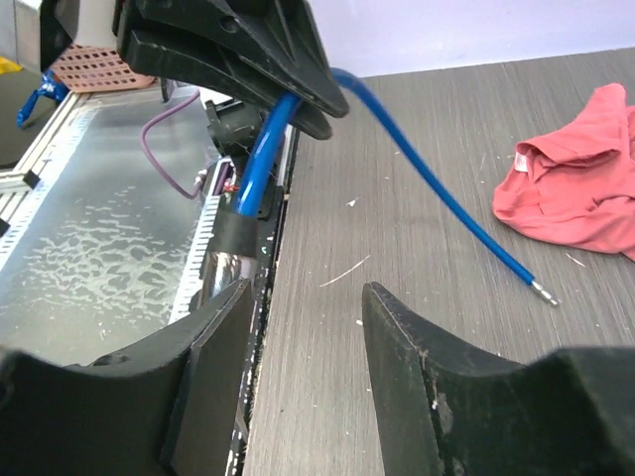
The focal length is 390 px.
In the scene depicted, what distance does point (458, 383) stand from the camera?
0.05 meters

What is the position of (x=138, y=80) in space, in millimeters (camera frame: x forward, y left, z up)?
(866, 390, 362)

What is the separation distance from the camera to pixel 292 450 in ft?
1.33

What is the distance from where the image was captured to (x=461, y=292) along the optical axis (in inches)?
18.47

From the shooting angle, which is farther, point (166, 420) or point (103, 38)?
point (103, 38)

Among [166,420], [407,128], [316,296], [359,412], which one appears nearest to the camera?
[166,420]

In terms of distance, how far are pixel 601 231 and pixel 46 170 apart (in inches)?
36.98

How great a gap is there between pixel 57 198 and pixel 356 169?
1.814 feet

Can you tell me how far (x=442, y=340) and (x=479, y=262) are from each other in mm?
438

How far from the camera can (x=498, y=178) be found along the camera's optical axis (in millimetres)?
555

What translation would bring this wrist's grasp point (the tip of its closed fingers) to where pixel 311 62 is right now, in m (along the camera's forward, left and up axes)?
(0.083, -0.001, 0.126)

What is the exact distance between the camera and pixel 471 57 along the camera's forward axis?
0.73 metres

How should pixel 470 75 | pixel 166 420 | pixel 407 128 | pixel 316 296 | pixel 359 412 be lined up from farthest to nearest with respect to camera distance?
pixel 470 75 > pixel 407 128 > pixel 316 296 > pixel 359 412 > pixel 166 420

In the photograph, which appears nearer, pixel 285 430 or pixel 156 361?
pixel 156 361

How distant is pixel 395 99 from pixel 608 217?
1.301 feet

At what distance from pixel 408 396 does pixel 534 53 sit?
82.6 cm

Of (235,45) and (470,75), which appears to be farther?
(470,75)

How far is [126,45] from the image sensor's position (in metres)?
0.21

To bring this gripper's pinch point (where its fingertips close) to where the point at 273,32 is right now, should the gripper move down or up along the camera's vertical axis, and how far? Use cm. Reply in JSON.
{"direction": "up", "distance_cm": 14.0}

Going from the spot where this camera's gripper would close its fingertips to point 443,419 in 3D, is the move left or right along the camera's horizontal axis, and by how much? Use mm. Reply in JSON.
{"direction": "right", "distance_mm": 23}

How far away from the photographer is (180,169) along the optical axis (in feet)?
2.29

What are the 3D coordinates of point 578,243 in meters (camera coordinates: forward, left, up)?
(0.460, -0.318, -0.001)

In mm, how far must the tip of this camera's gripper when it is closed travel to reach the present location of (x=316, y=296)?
358

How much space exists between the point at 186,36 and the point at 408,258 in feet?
1.25

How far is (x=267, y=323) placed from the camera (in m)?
0.49

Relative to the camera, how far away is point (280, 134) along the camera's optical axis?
212mm

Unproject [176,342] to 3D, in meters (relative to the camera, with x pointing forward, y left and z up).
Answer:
(0.085, 0.030, -0.022)
